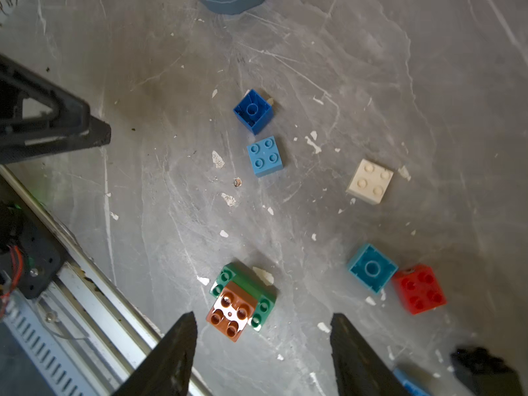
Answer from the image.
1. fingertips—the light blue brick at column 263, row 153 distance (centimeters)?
Approx. 17.7 cm
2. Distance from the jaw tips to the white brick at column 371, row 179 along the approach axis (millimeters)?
Approx. 144 mm
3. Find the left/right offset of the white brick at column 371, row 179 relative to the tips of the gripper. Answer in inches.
4.3 in to the right
